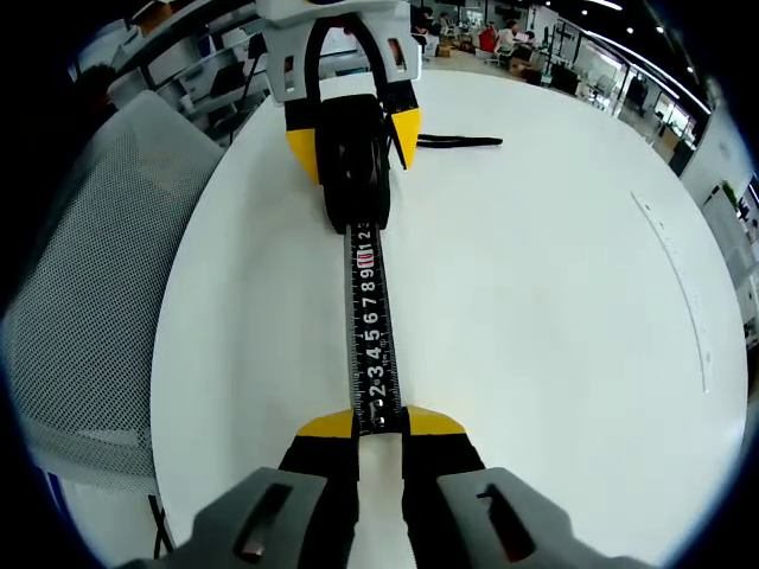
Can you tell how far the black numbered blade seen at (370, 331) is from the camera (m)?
0.13 metres

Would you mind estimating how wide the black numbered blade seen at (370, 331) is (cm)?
2 centimetres

